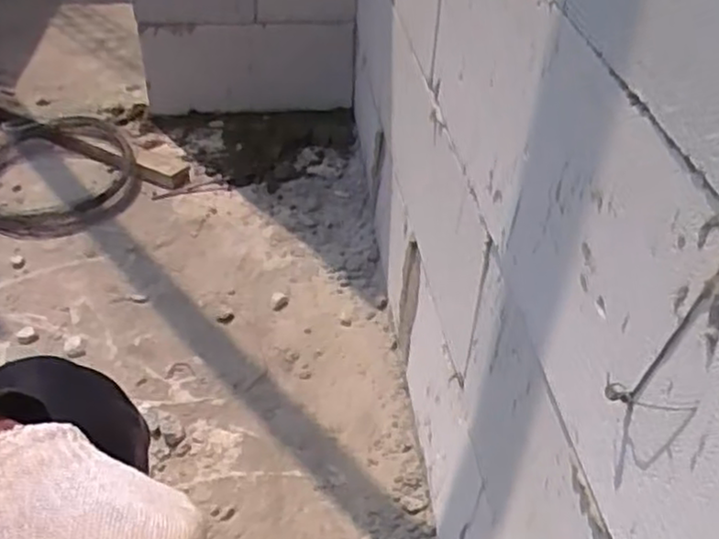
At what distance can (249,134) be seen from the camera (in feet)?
4.743

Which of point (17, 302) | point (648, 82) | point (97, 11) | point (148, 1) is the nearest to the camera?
point (648, 82)

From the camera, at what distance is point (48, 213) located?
1221 millimetres

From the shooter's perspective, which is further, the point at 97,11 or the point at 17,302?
the point at 97,11

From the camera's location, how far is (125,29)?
1.756 m

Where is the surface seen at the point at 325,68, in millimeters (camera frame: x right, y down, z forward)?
(-68, -397, 1442)

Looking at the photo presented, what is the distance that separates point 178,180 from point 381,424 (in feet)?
2.050

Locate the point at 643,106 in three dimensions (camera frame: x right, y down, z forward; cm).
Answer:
(13.0, -7.5, 33.9)

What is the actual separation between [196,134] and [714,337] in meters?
1.277

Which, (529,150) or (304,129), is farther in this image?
(304,129)

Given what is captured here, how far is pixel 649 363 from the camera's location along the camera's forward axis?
34.0 centimetres

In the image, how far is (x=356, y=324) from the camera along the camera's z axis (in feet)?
3.622

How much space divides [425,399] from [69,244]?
656 mm

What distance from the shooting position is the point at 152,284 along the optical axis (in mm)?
1127

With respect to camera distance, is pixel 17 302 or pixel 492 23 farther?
pixel 17 302

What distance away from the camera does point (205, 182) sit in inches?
52.38

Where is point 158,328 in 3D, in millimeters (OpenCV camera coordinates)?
(-297, 87, 1073)

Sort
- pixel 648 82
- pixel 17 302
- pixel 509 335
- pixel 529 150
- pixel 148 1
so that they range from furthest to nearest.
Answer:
pixel 148 1 > pixel 17 302 > pixel 509 335 > pixel 529 150 > pixel 648 82

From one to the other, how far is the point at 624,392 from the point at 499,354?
0.739 feet

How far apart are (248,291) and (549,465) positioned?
72.6 cm

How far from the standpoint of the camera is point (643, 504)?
1.175 ft

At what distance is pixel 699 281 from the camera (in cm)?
30.2

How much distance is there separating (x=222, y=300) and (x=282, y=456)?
11.73 inches
